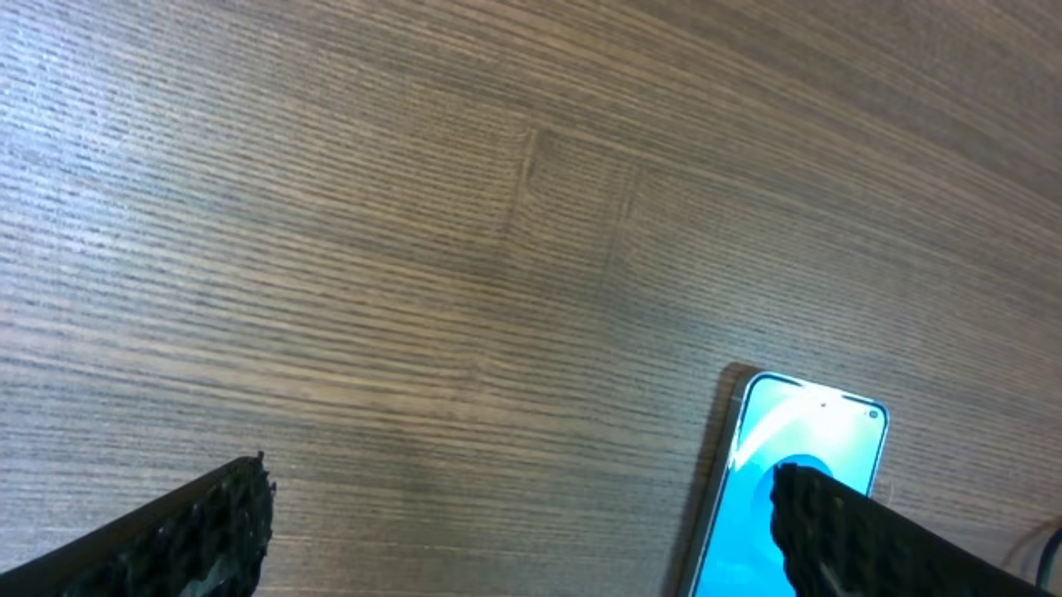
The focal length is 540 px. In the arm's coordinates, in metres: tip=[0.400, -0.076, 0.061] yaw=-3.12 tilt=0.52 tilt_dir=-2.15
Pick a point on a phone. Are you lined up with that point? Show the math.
Phone: pixel (802, 423)
Going straight down, the gripper lands at: (455, 400)
Gap right in the picture: about 0.128 m
Gap up in the picture: about -0.016 m
Picture right, in the arm's axes = (cos(yaw), sin(yaw)) = (cos(-3.12), sin(-3.12)) = (-1.000, -0.022)
Picture up, in the arm's axes = (-sin(yaw), cos(yaw)) = (0.022, -1.000)
Move = gap right * picture right + gap up * picture up = 0.128 * (-1.000, -0.022) + (-0.016) * (0.022, -1.000) = (-0.128, 0.013) m
Target = tip + move = (0.400, -0.076) + (-0.128, 0.013) = (0.272, -0.063) m
Distance to move = sqrt((-0.128)^2 + 0.013^2) = 0.129 m
Lined up (within 0.02 m)? 0.129 >= 0.02, so no
